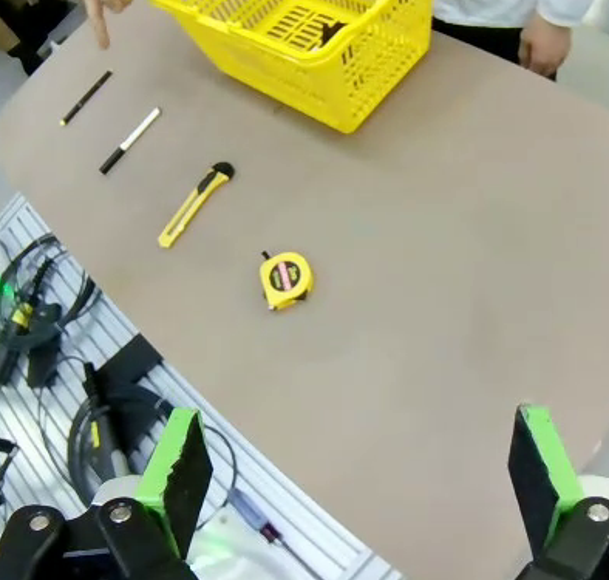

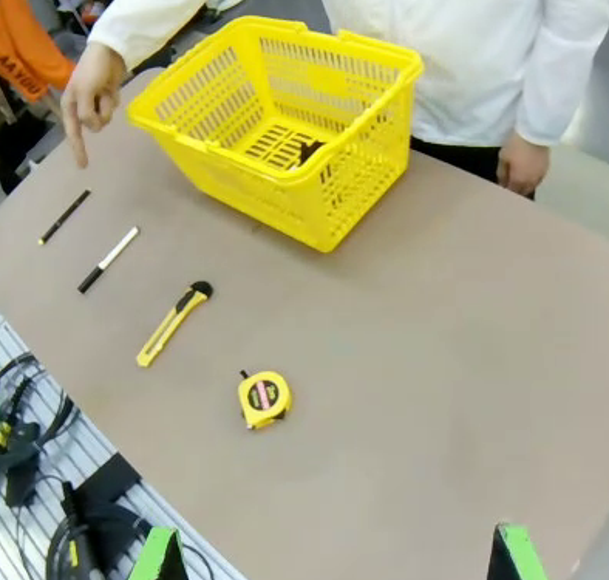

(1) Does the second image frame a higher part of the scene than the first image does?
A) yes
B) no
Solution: A
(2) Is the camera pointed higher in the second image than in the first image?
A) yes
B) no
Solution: A
